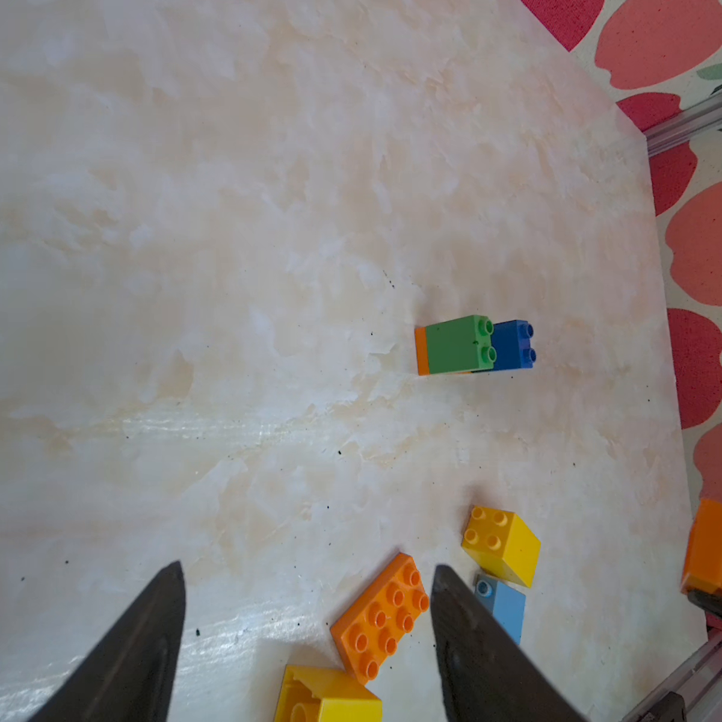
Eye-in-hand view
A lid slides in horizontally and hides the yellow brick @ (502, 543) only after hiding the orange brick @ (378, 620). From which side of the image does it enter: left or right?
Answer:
left
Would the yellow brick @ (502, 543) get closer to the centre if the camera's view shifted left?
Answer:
no
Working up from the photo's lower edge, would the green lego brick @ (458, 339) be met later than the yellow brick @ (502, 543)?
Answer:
yes
